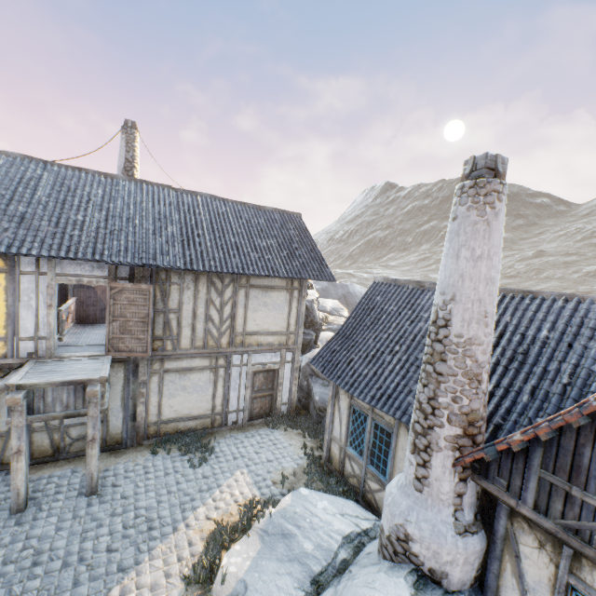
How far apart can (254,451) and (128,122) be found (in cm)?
1500

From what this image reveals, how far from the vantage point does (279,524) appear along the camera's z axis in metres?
6.69

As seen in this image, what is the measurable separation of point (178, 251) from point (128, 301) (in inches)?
82.4

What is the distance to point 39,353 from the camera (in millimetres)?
8156

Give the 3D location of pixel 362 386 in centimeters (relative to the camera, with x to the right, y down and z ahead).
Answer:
(167, 230, 771)

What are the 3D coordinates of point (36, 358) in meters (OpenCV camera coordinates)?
(-7.10, 1.66, 8.10)

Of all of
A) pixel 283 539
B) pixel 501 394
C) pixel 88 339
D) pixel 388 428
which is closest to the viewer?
pixel 501 394

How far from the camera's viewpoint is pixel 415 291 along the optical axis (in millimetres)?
9016

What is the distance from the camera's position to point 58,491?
24.7 feet

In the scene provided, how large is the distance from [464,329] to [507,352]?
7.43 ft

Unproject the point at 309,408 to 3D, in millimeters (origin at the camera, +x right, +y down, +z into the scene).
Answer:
(504, 4779, 12906)

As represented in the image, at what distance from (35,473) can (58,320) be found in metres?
6.85

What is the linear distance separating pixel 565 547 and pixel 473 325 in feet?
9.71

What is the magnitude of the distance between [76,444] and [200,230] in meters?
7.67

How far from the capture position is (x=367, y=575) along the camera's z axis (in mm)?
4941

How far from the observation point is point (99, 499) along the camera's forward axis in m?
7.40

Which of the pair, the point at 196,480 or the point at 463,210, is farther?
the point at 196,480

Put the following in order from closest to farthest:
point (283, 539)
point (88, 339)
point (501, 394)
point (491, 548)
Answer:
point (491, 548) < point (501, 394) < point (283, 539) < point (88, 339)

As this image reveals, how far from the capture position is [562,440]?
3773 millimetres

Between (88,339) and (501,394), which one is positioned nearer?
(501,394)

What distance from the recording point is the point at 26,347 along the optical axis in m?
8.01

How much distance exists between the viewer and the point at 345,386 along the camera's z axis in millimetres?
8094

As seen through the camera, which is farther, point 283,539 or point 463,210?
point 283,539
